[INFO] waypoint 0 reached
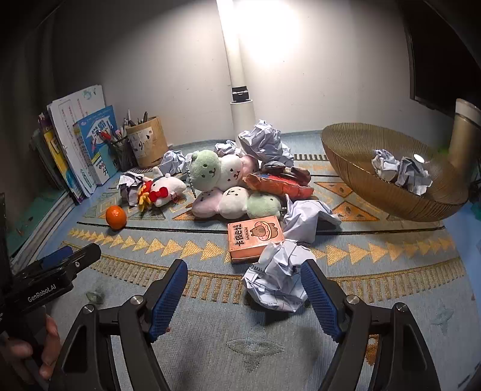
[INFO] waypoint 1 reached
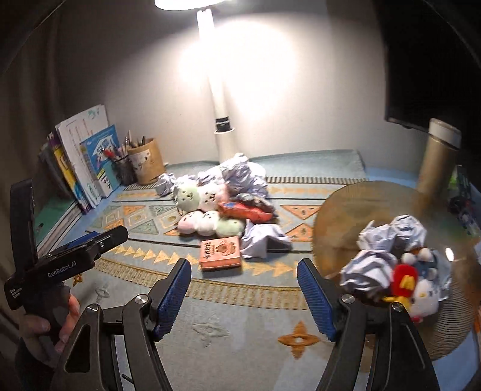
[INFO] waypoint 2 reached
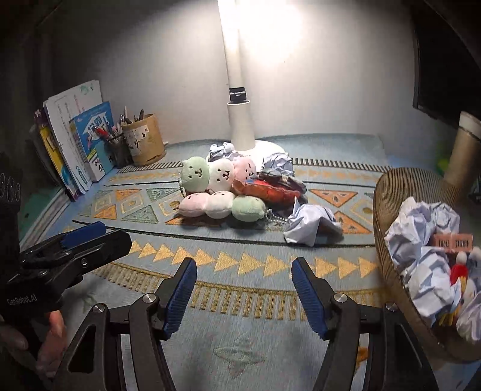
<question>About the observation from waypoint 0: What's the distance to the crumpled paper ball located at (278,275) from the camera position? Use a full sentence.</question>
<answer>The camera is 137 mm from the crumpled paper ball located at (278,275).</answer>
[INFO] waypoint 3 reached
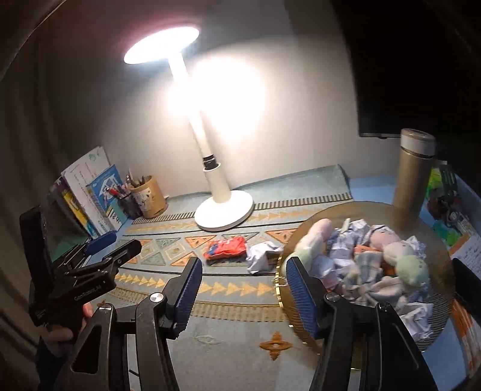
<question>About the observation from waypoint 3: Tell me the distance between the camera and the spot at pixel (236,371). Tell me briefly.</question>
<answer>About 183 mm from the camera.</answer>
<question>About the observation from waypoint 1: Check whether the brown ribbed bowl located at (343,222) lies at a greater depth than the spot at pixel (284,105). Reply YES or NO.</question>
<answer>NO.</answer>
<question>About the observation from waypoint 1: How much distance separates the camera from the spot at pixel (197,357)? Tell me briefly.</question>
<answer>About 154 mm.</answer>
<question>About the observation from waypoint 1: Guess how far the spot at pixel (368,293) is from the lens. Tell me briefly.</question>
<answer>Somewhere near 154 mm.</answer>
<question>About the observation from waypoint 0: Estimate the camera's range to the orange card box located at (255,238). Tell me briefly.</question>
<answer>I'd estimate 184 mm.</answer>
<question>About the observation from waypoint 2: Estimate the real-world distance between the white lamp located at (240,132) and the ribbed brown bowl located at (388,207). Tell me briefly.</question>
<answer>The distance is about 290 mm.</answer>
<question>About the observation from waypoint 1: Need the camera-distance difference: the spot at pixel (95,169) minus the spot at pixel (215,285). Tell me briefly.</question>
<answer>Roughly 199 mm.</answer>
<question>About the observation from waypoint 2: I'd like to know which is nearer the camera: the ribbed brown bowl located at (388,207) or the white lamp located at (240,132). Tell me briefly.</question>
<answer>That's the ribbed brown bowl.</answer>
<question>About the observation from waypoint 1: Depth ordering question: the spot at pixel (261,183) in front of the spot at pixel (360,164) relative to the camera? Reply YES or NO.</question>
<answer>YES.</answer>
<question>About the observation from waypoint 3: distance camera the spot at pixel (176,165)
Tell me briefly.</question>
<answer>About 547 mm from the camera.</answer>
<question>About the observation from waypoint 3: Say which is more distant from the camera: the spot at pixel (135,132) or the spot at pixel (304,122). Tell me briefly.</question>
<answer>The spot at pixel (135,132) lies farther out.</answer>
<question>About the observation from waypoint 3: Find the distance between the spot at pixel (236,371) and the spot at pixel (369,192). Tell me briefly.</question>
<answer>Around 486 mm, point to point.</answer>
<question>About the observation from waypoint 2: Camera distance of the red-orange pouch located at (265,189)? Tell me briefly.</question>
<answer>The depth is 223 mm.</answer>
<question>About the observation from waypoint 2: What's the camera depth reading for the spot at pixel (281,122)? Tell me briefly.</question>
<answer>Roughly 386 mm.</answer>
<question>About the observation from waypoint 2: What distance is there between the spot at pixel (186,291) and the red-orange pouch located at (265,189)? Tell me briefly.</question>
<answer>They're about 158 mm apart.</answer>
